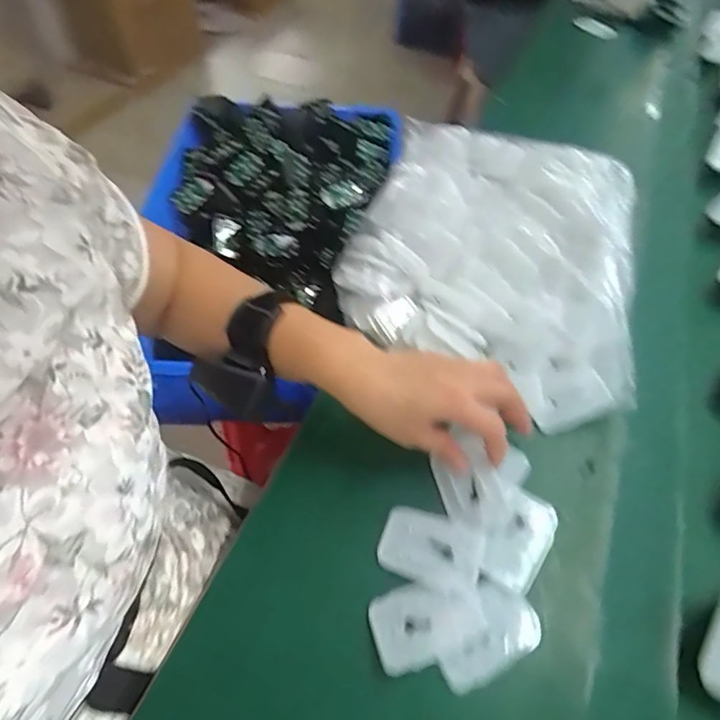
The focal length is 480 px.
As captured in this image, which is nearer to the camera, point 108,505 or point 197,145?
point 108,505

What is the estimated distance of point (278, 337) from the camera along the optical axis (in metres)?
0.353

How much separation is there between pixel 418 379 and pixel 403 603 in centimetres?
14.7

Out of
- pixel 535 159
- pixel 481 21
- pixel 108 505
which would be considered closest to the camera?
pixel 108 505

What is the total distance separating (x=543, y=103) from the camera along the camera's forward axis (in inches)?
45.19

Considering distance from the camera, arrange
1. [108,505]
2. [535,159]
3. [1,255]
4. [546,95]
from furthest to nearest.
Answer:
[546,95]
[535,159]
[108,505]
[1,255]

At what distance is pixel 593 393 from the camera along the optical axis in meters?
0.404

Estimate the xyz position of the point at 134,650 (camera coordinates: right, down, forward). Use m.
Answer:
(-0.132, 0.171, 0.286)

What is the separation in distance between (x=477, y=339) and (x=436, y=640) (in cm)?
23.6

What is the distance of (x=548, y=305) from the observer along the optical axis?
43.9 cm

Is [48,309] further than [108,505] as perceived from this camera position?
No

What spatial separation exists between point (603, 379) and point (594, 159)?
0.262 m

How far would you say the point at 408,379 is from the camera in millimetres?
327

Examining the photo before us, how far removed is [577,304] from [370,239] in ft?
0.657

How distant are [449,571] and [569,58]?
1.054m

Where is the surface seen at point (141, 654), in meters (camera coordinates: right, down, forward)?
(-0.130, 0.175, 0.289)

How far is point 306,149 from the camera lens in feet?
2.727

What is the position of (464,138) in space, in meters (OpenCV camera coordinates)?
(0.119, -0.249, 0.550)

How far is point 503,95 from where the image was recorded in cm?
127.0

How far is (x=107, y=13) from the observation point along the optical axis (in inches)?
67.43

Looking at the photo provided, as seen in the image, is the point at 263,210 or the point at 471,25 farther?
the point at 471,25

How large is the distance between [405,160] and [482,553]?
17.19 inches

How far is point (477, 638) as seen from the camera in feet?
0.978
